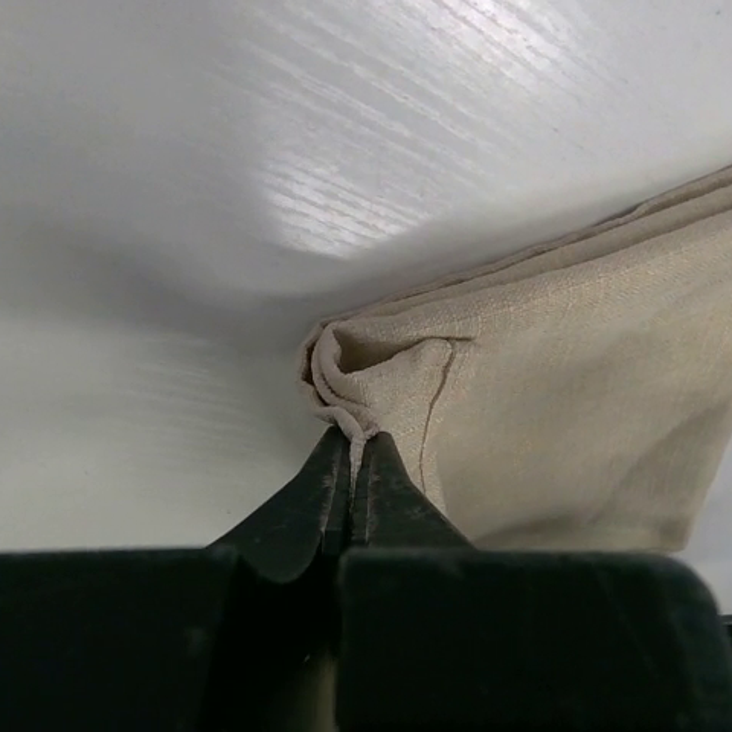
[INFO] the cloth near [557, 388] depth (from camera): 20 cm
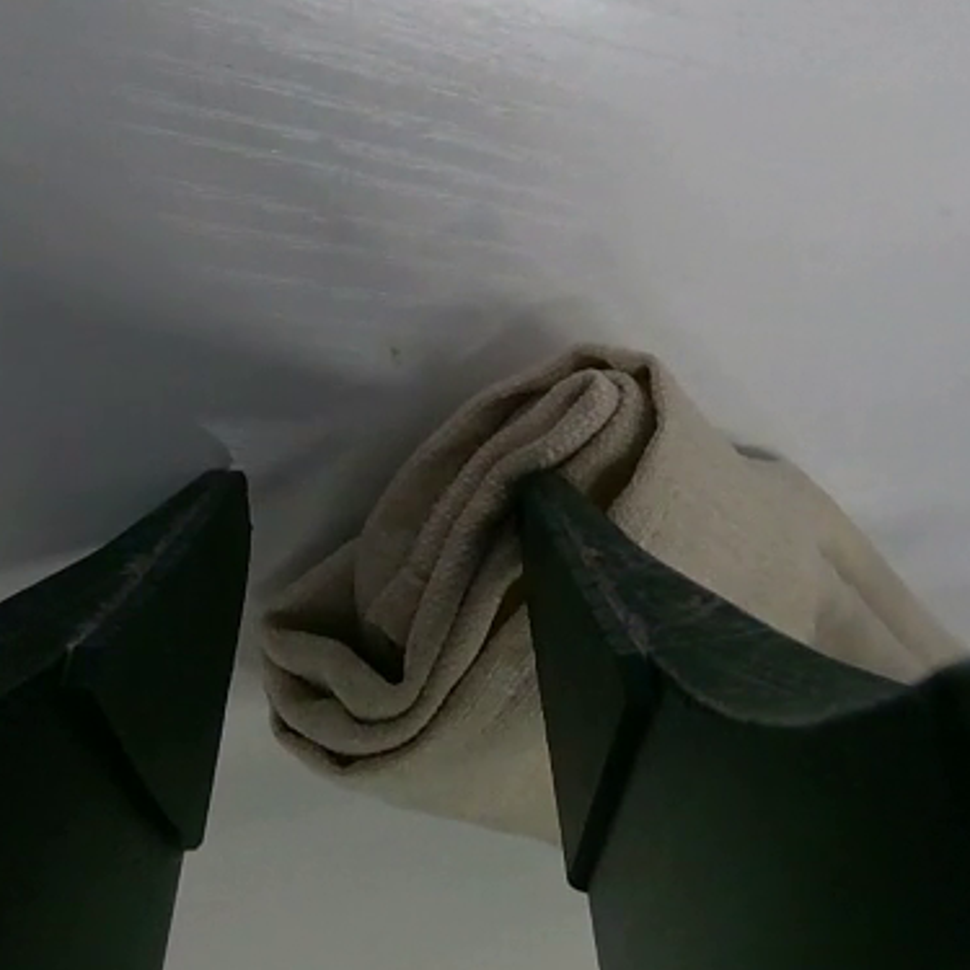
[INFO] the cloth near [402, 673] depth (from camera): 15 cm
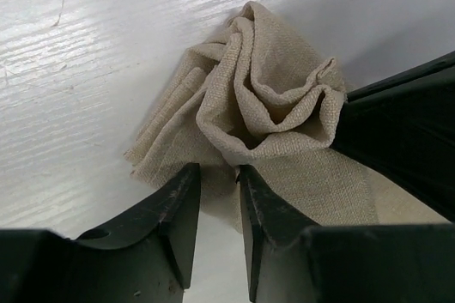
[INFO] the cloth near [251, 98] depth (from camera): 12 cm
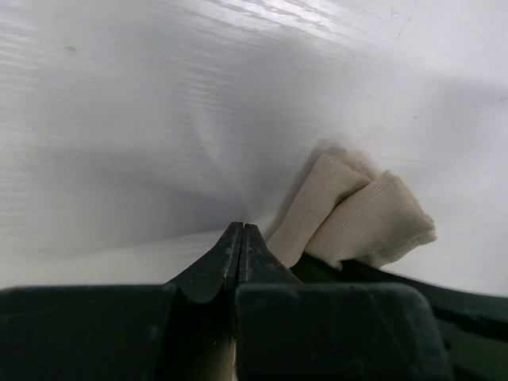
[INFO] the cloth near [346, 213] depth (from camera): 15 cm
